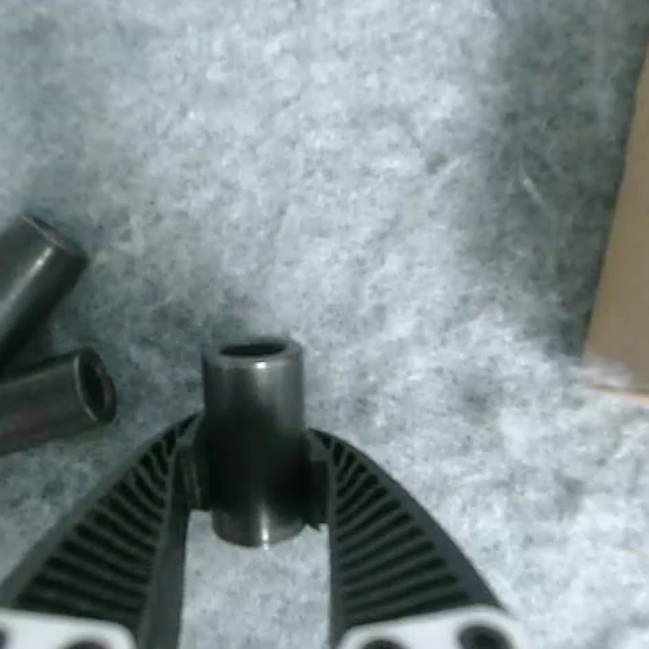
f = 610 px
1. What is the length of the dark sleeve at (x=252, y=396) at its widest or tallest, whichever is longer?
4.2 centimeters
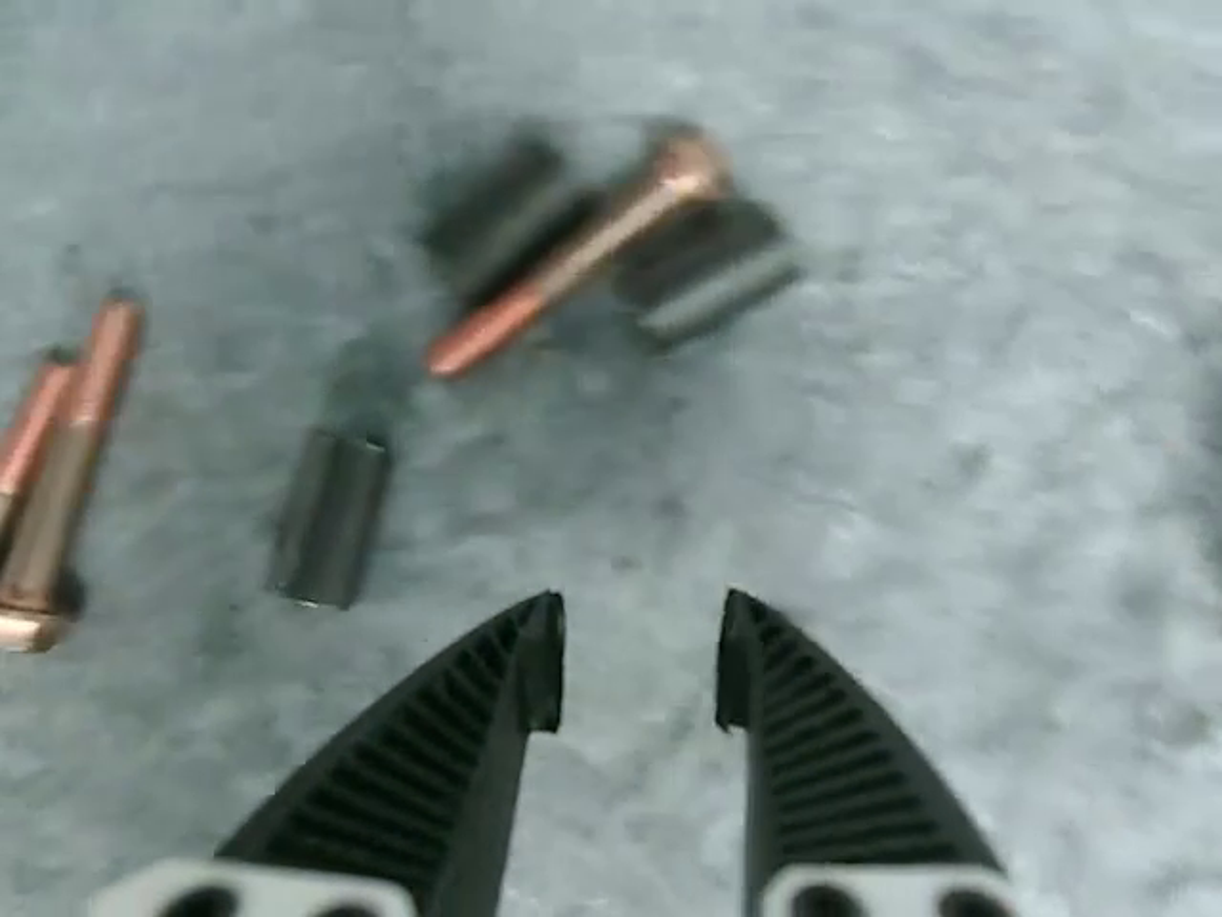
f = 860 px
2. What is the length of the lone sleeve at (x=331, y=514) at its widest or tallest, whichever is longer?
3.6 centimeters
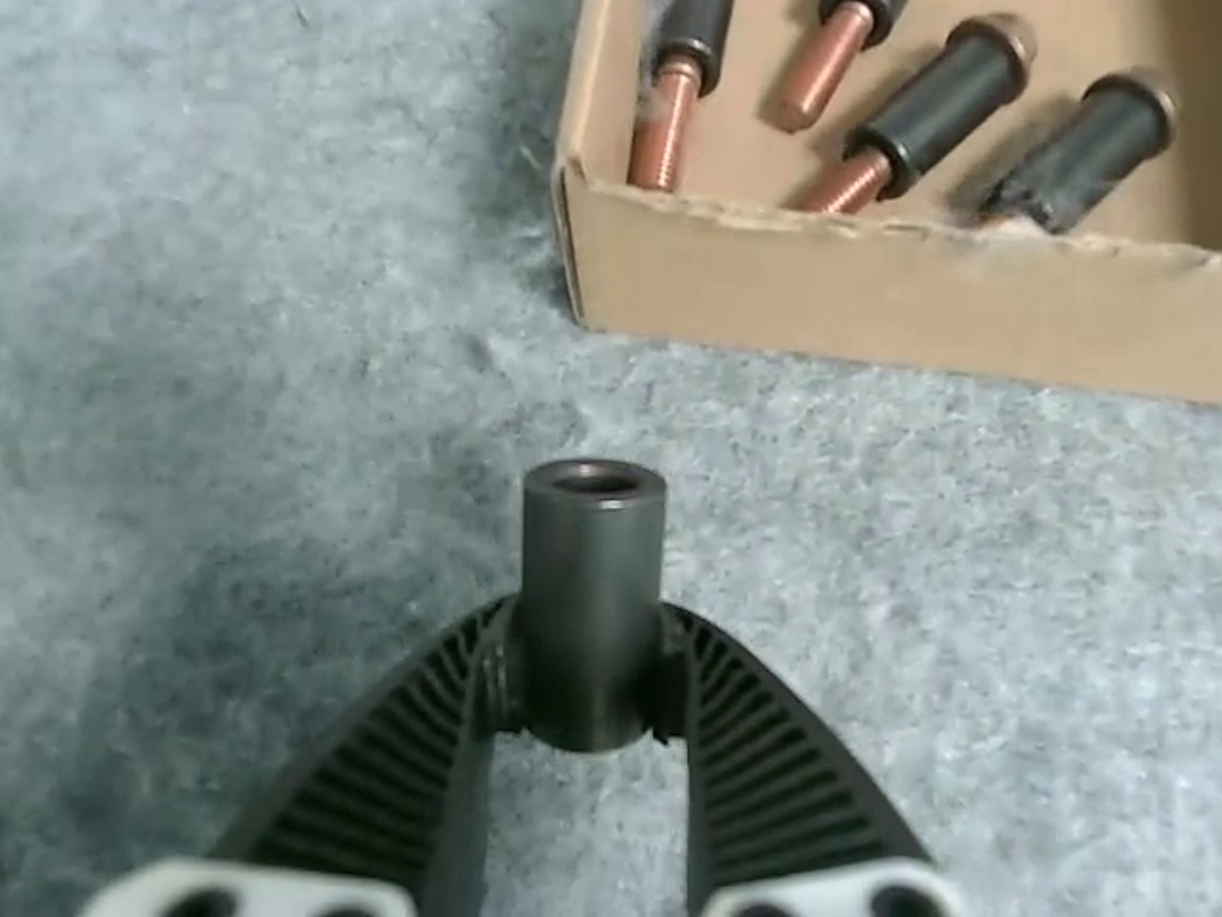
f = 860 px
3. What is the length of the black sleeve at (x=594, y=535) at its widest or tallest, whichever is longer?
3.9 centimeters
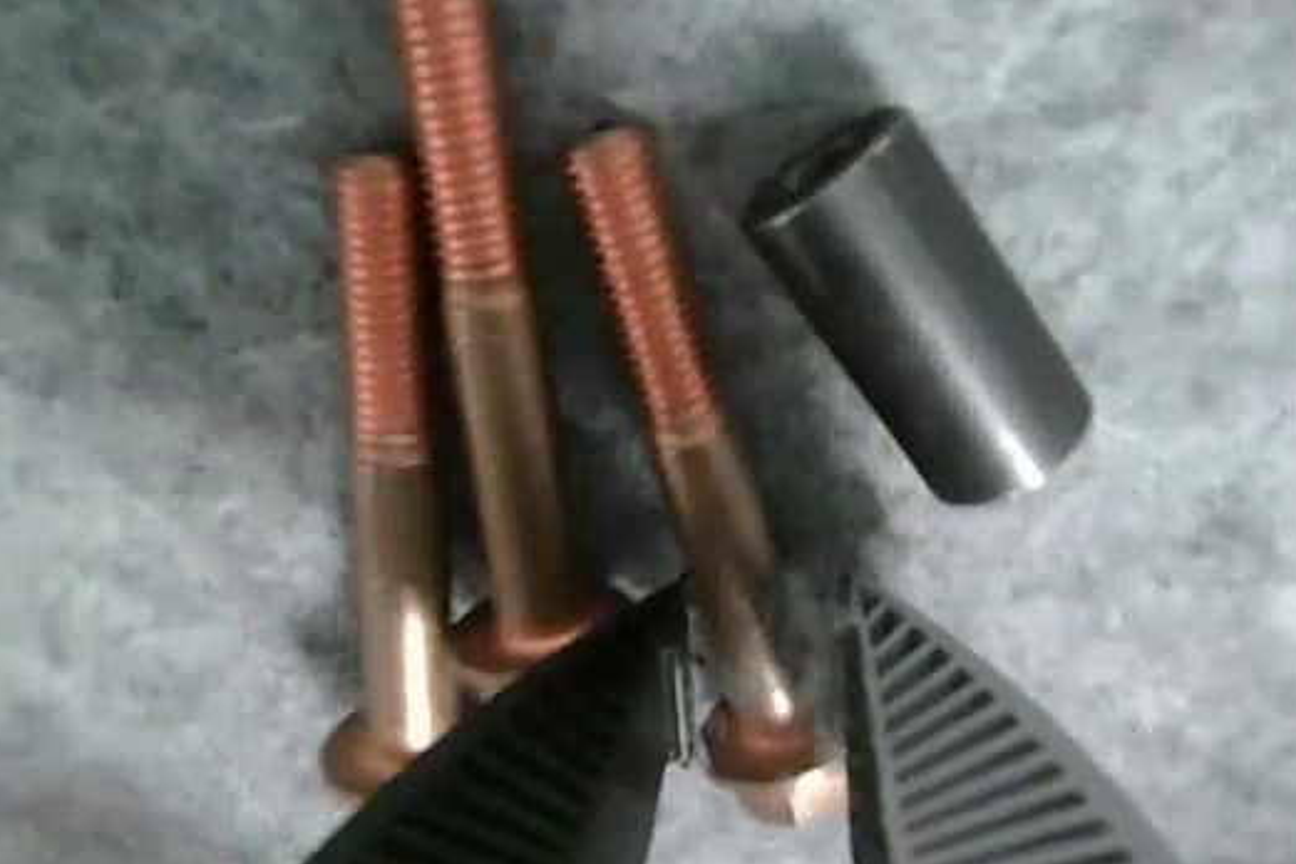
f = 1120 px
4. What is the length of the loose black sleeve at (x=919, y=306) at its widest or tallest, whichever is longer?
3.9 centimeters
